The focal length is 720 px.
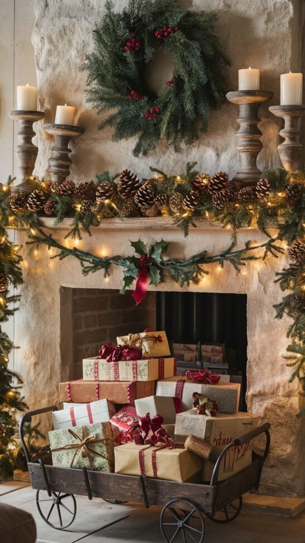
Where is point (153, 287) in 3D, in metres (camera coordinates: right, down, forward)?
(0.01, 0.10, 4.18)

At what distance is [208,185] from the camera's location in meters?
3.83

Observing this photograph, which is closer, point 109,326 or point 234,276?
point 234,276

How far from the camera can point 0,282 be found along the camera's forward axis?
4.35m

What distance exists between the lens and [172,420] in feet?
12.4

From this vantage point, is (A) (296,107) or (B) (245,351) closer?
(A) (296,107)

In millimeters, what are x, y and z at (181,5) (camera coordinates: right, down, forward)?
(165, -1528, 4153)

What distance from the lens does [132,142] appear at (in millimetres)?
4360

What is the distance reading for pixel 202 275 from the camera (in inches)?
160

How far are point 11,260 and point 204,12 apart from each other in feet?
6.11

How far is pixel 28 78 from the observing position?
4835mm

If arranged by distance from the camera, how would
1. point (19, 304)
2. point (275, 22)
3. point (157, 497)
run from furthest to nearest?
point (19, 304), point (275, 22), point (157, 497)

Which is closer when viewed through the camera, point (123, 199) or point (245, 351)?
point (123, 199)

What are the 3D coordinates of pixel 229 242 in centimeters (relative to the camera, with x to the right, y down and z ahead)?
(43, -16, 398)

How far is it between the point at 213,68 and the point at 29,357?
211 centimetres

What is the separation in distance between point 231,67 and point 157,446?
2127mm

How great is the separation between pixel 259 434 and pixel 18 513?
5.42 ft

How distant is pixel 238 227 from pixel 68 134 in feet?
4.28

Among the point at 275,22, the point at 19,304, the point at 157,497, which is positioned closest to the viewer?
the point at 157,497

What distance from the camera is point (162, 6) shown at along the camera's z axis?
409 centimetres

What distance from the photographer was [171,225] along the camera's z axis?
3.97 meters

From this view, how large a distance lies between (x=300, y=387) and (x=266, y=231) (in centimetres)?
86

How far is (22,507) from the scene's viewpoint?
12.9ft
